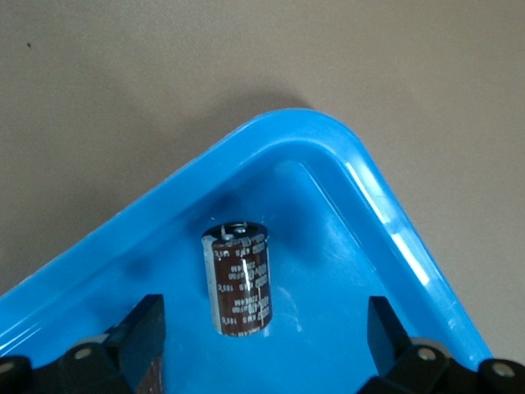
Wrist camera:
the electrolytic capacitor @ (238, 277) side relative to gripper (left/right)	left
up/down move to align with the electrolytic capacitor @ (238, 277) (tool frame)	up: 0.9in
